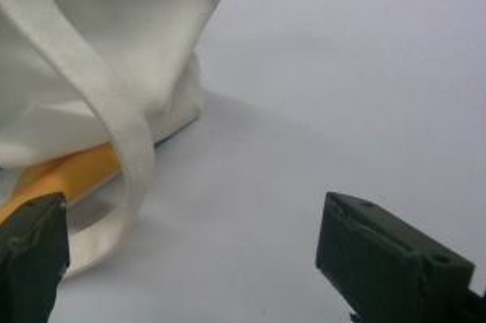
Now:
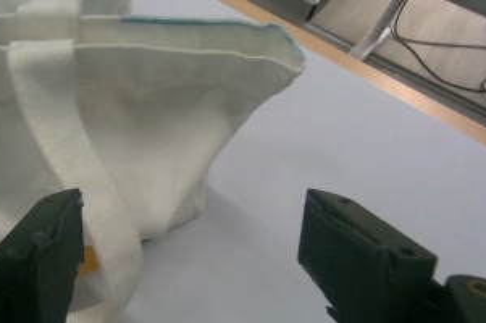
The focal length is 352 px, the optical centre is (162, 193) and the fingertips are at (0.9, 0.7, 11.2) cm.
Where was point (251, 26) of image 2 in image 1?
out of view
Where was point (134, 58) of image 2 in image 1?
out of view
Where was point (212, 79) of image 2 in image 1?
out of view
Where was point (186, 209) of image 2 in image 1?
[185, 106]
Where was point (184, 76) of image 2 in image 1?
out of view
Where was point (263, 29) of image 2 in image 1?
out of view
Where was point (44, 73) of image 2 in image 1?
out of view
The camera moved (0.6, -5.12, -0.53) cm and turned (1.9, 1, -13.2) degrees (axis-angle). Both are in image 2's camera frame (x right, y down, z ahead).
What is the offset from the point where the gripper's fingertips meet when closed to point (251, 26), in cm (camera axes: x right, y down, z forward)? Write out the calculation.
Match in image 1: out of view, so can't triangulate
Estimated depth ≈ 15.4 cm
Right of the camera = (x - centre x) * depth / focal length = (251 - 162) * 15.4 / 352 = 3.9 cm
Down from the camera = (y - centre y) * depth / focal length = (26 - 193) * 15.4 / 352 = -7.3 cm
From the fingertips = (right, down, depth) - fingertips = (3.9, -7.3, 15.4) - (0.9, 0.7, 11.2) = (3.0, -8.0, 4.2) cm
If I closed now, would that point be between the fingertips? no
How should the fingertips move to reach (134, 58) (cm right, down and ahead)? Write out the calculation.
Match in image 1: out of view, so can't triangulate
Estimated depth ≈ 14.7 cm
Right of the camera = (x - centre x) * depth / focal length = (134 - 162) * 14.7 / 352 = -1.2 cm
Down from the camera = (y - centre y) * depth / focal length = (58 - 193) * 14.7 / 352 = -5.6 cm
From the fingertips = (right, down, depth) - fingertips = (-1.2, -5.6, 14.7) - (0.9, 0.7, 11.2) = (-2.1, -6.3, 3.5) cm
If I closed now, would that point be between the fingertips? no
